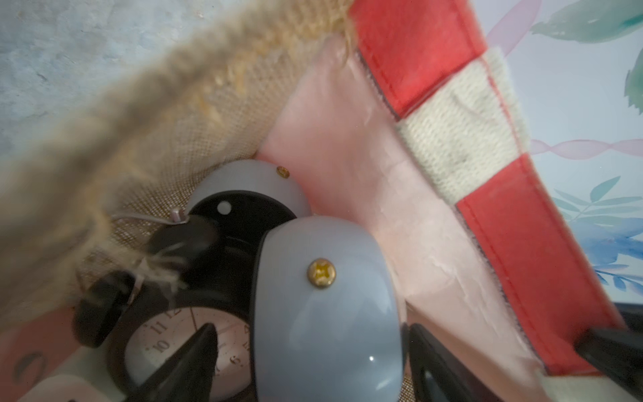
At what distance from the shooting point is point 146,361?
4.61 inches

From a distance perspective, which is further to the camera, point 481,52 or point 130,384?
point 130,384

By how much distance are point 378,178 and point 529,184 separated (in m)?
0.06

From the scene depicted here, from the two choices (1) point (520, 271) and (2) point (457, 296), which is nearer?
(1) point (520, 271)

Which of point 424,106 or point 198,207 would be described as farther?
point 198,207

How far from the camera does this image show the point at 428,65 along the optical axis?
7.3cm

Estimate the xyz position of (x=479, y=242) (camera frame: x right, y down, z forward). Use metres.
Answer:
(0.071, 0.016, 0.099)

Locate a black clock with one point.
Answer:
(229, 244)

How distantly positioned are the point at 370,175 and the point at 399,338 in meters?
0.06

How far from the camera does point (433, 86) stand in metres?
0.07

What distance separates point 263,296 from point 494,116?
100mm

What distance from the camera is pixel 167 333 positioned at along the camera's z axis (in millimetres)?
116

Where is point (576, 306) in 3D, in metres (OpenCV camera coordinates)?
(0.112, 0.041, 0.097)

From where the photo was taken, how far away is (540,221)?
8.9cm

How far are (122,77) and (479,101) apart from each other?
307 millimetres

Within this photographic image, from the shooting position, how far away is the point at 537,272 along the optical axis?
0.10 m

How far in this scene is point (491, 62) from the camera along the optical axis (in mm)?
69

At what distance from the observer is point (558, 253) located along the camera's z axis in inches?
3.60
